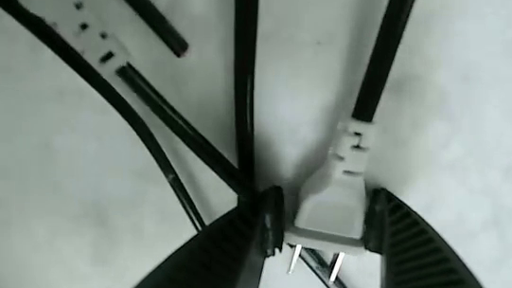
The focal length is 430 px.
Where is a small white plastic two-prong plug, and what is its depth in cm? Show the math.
Pixel: (328, 222)
Edges: (299, 196), (365, 202)
Apparent span = √((365 - 299)² + (202 - 196)²) = 66 px
Real span ≈ 1.8 cm
Distance = focal length · real span / apparent span = 430 · 1.8 / 66 = 11.7 cm
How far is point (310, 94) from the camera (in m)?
0.108
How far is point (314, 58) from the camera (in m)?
0.103
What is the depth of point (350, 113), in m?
0.109
